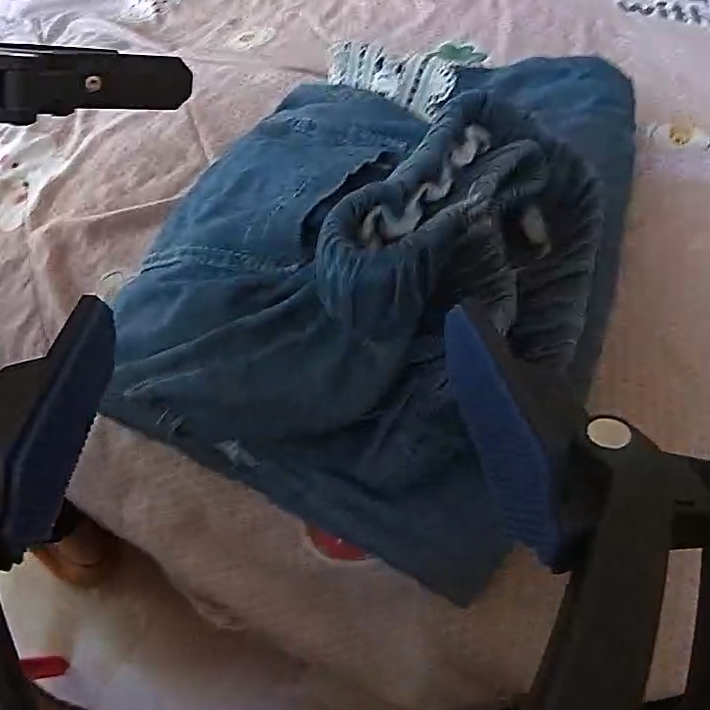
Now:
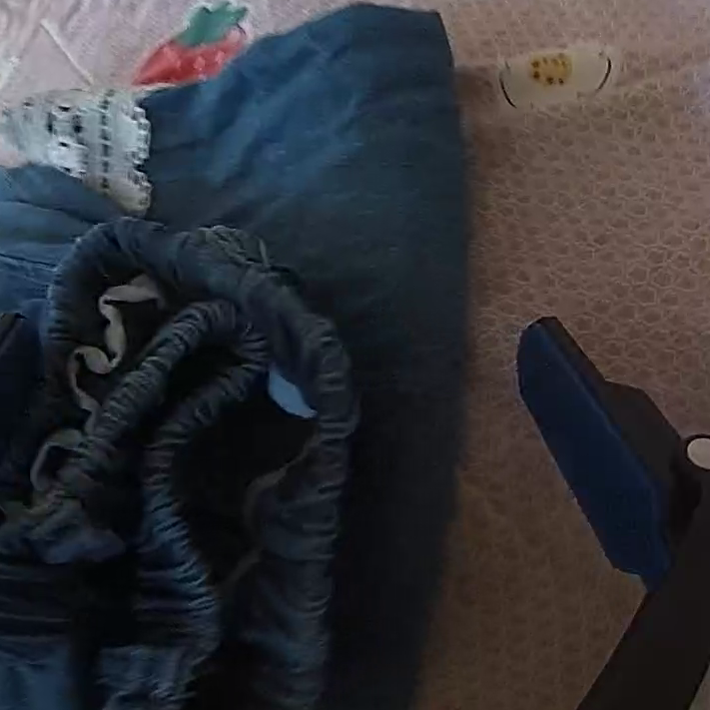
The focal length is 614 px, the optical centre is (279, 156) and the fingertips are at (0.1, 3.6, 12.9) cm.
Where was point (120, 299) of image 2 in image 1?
[474, 132]
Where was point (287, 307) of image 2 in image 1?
[578, 156]
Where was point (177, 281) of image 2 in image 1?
[510, 132]
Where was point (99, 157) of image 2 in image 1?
[407, 92]
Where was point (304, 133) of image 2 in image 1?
[557, 109]
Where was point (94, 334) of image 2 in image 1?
[456, 143]
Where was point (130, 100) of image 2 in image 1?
[445, 68]
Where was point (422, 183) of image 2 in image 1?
[617, 153]
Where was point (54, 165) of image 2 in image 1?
[371, 88]
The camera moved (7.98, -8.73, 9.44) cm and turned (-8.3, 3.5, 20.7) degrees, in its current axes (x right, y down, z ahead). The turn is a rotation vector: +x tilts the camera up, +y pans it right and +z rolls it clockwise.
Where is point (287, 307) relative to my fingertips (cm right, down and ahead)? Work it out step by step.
Match in image 1: (578, 156)
Lens distortion: large, but it has little effect on this depth
Corrected for the turn = (578, 156) rotated by (8.3, -3.5, -20.7) degrees = (505, -30)
Disparity in y = -30 − 307 = -337 px
Pixels from centre = -30 − 156 = -186 px
Depth = (focal length × move down − pixels from centre × move ahead) / disparity = (614 × (-8.73) − (-186) × 9.44) / (-337) = (-5360.22 − (-1755.84)) / (-337) = -3604.38 / (-337) = 10.7 cm
Right of the camera = (x − centre x) × depth / focal length = (287 − 279) × 10.7 / 614 = 0.1 cm
Down from the camera = (y − centre y) × depth / focal length = (307 − 156) × 10.7 / 614 = 2.6 cm
Offset = (right, down, depth) − fingertips = (0.1, 2.6, 10.7) − (0.1, 3.6, 12.9) = (0.0, -1.0, -2.2) cm
Between the fingers? maybe
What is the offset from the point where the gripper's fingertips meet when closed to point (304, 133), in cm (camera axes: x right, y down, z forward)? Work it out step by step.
Match in image 1: (557, 109)
Lens distortion: too large to triangulate
Estimated depth ≈ 15.0 cm
Right of the camera = (x − centre x) × depth / focal length = (304 − 279) × 15.0 / 614 = 0.6 cm
Down from the camera = (y − centre y) × depth / focal length = (133 − 156) × 15.0 / 614 = -0.6 cm
Offset = (right, down, depth) − fingertips = (0.6, -0.6, 15.0) − (0.1, 3.6, 12.9) = (0.5, -4.2, 2.1) cm
Between the fingers? no
